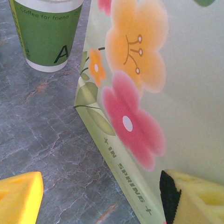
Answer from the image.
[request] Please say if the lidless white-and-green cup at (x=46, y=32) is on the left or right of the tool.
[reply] left
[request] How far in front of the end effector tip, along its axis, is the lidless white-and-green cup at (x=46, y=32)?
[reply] ~14.5 cm
